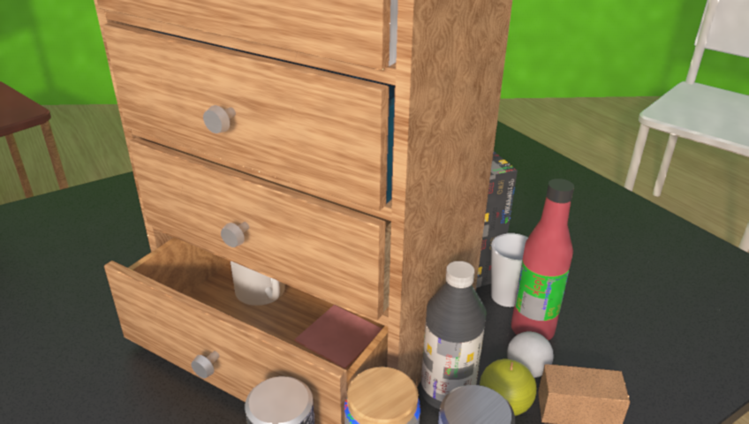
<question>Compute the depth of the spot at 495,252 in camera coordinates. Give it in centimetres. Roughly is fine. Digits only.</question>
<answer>87</answer>
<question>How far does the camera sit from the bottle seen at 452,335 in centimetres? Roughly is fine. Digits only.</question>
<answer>69</answer>
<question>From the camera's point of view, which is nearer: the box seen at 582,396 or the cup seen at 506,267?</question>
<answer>box</answer>
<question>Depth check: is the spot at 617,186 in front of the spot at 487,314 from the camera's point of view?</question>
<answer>No</answer>
